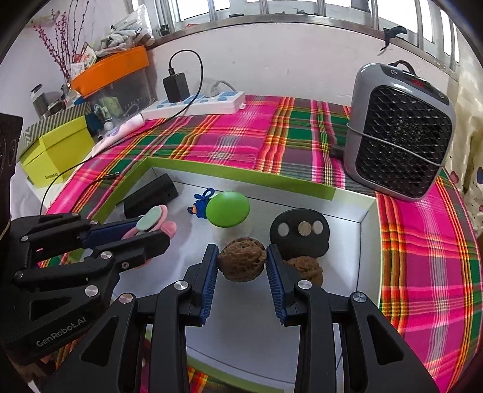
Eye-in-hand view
### With only rightward moves allowed in the camera's view, which of the green knob or the grey heater should be moved to close the gap between them?
The green knob.

### Splitting the image down the middle, would the left piece hold less or more of the grey heater than the right piece?
Less.

### Cropping in from just one edge, from which edge, bottom or top, would the green knob survive longer than the grey heater?
Top.

